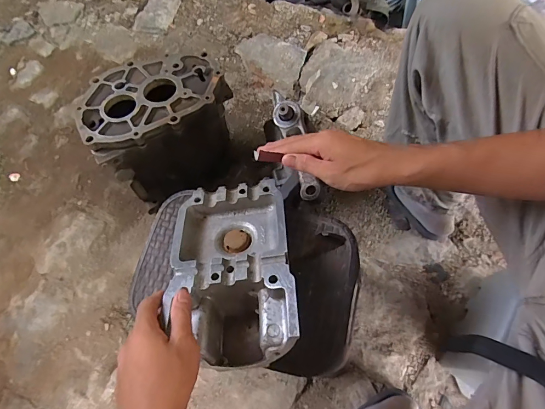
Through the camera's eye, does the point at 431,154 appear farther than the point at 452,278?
No

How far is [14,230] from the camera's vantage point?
0.81 meters

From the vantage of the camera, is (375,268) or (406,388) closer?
(406,388)

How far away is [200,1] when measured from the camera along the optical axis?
1.07m

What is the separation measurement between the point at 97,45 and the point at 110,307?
0.74 meters

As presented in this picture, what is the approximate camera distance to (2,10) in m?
1.09

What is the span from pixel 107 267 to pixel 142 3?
79.0cm

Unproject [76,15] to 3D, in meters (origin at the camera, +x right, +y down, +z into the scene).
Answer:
(-0.587, -0.566, 1.057)

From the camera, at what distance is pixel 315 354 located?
0.41 metres

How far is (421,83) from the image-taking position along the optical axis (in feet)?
1.37

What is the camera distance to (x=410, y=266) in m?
0.71

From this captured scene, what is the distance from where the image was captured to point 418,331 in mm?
645

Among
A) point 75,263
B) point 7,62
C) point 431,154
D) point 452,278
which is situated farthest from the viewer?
point 7,62

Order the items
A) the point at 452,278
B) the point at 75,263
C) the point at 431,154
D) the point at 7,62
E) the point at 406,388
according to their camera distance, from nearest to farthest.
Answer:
the point at 431,154, the point at 406,388, the point at 452,278, the point at 75,263, the point at 7,62

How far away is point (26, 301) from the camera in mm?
744

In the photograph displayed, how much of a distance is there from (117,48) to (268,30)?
431 millimetres

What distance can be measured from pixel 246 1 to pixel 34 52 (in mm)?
631

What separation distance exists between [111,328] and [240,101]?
607 millimetres

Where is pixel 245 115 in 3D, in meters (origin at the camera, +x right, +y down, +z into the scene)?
(-0.069, -0.228, 0.903)

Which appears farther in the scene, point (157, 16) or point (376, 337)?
point (157, 16)

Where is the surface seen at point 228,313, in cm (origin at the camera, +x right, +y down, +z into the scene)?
(-5.3, 13.2, 42.7)

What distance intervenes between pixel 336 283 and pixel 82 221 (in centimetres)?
64.0

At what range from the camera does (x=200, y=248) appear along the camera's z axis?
0.43 m
